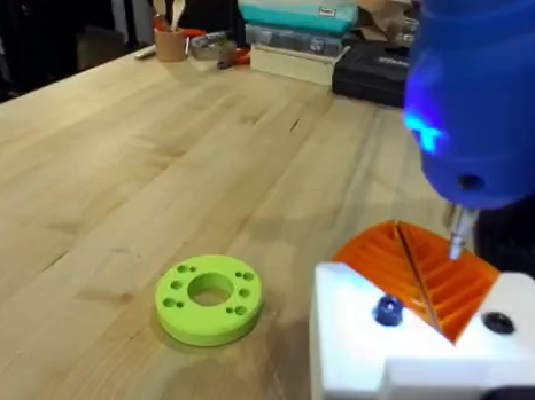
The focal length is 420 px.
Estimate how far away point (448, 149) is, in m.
0.142
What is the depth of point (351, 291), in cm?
10.3
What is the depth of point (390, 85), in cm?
71.9
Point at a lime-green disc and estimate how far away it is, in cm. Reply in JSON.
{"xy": [206, 326], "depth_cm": 31.7}
